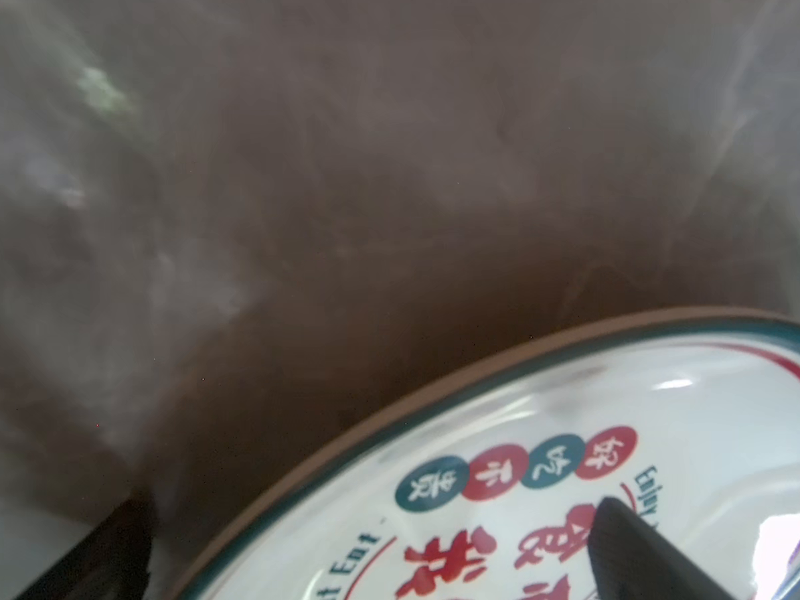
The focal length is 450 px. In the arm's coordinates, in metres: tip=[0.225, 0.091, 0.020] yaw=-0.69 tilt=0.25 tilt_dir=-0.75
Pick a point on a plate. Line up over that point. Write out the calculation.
Plate: pixel (405, 562)
Going straight down, the gripper lands at: (365, 512)
Offset right in the image ≈ 0.010 m
Offset up in the image ≈ -0.023 m
Image right, in the arm's axes = (cos(yaw), sin(yaw)) = (cos(-0.69), sin(-0.69)) = (0.771, -0.637)
Image up, in the arm's axes = (-sin(yaw), cos(yaw)) = (0.637, 0.771)
Move = offset right * image right + offset up * image up = 0.010 * (0.771, -0.637) + (-0.023) * (0.637, 0.771) = (-0.007, -0.024) m
New position = tip + move = (0.225, 0.091) + (-0.007, -0.024) = (0.218, 0.067) m
Distance to move = sqrt((-0.007)^2 + (-0.024)^2) = 0.025 m
Already lined up (within 0.02 m)? 0.025 >= 0.02, so no
